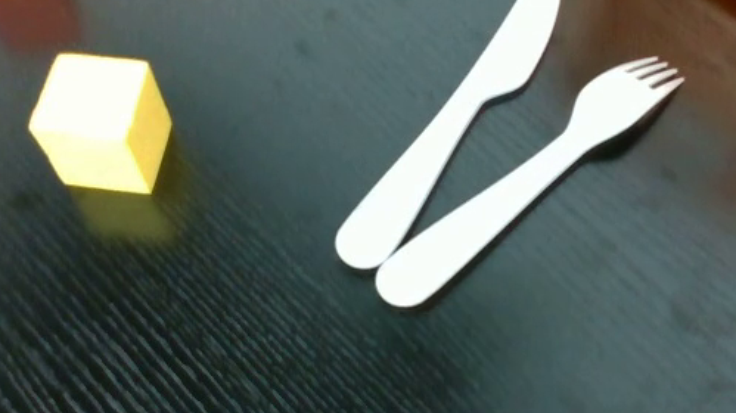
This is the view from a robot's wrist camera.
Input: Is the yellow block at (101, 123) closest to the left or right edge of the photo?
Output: left
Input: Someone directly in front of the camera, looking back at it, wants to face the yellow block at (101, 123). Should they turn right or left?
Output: right
